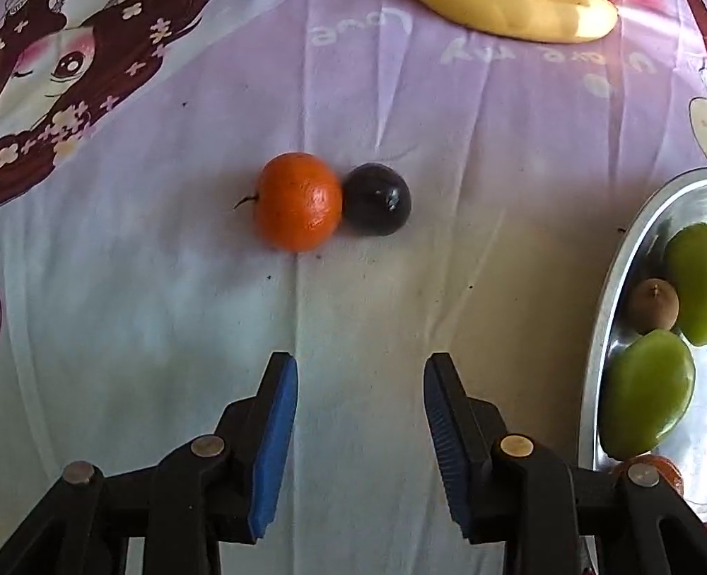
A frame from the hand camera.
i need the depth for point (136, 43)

Roughly 19.0 cm.

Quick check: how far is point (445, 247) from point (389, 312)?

Roughly 3.6 cm.

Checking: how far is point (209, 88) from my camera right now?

Roughly 18.2 cm.

